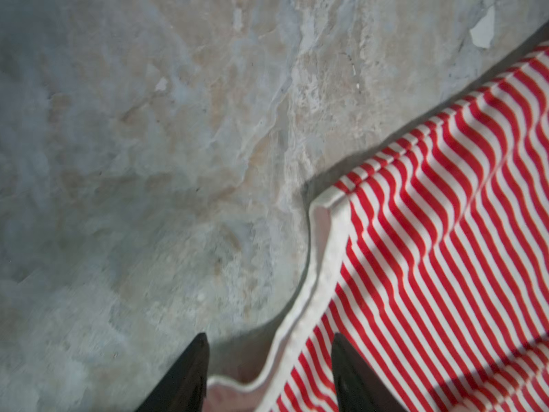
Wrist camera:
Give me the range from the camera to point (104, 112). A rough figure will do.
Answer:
That's 13 cm.
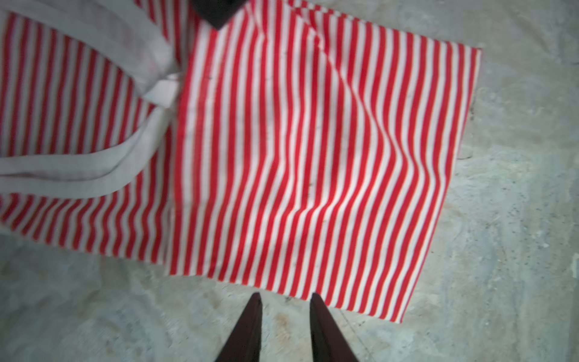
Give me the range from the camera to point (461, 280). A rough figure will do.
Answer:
That's 18 cm.
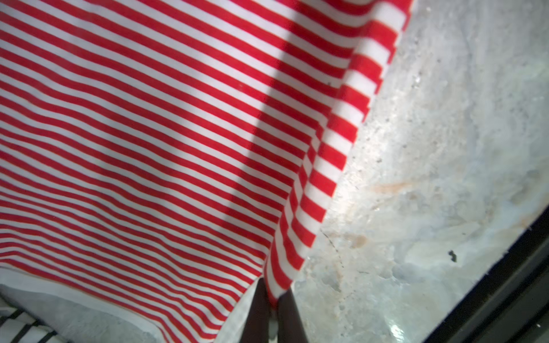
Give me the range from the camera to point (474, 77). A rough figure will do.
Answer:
That's 11 cm.
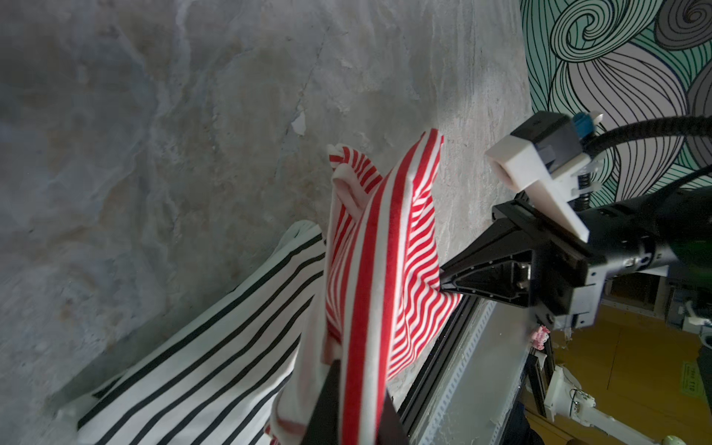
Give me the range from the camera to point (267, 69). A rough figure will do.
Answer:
That's 21 cm.
